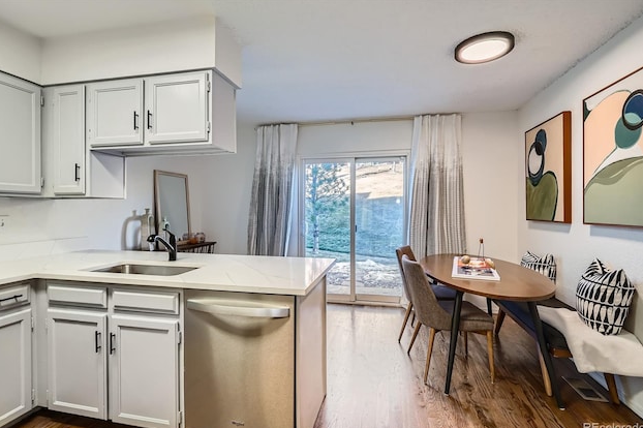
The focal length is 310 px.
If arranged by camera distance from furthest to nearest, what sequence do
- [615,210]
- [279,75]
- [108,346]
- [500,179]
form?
[500,179], [279,75], [615,210], [108,346]

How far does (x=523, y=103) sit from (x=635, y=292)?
2.34 metres

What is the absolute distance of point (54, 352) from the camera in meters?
1.79

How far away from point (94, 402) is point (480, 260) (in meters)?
3.02

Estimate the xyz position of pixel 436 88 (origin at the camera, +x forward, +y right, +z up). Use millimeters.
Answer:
(3025, 1128, 1231)

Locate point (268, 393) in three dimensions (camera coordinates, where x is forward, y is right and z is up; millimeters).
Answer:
(1540, -270, -906)

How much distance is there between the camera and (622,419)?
187 centimetres

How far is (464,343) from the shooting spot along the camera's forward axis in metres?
2.69

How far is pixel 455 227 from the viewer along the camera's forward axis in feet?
12.2

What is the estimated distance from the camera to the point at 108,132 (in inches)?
83.8

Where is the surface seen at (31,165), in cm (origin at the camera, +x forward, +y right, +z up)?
(214, -204, 34)

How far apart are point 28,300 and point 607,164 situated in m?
3.77

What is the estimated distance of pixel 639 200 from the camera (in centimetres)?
185

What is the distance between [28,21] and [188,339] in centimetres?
227

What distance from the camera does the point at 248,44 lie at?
223cm

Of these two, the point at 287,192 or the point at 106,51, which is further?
the point at 287,192

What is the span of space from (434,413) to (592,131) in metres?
2.28

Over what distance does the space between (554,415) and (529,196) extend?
6.91ft

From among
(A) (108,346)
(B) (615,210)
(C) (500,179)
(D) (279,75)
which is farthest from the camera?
(C) (500,179)

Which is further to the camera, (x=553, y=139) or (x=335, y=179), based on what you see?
(x=335, y=179)

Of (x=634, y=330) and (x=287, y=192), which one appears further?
(x=287, y=192)

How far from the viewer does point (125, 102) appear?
2091 millimetres

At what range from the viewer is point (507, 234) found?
373cm
